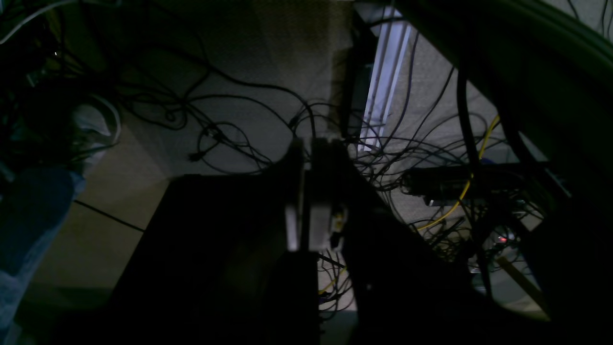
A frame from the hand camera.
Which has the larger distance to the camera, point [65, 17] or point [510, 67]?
point [65, 17]

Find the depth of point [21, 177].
roughly 62.0 cm

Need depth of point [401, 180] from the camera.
roughly 89.9 cm

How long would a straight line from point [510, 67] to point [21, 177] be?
roughly 96.1 cm

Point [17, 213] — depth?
roughly 56.3 cm

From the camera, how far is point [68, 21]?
roughly 56.7 cm

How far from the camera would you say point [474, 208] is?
roughly 90.7 cm

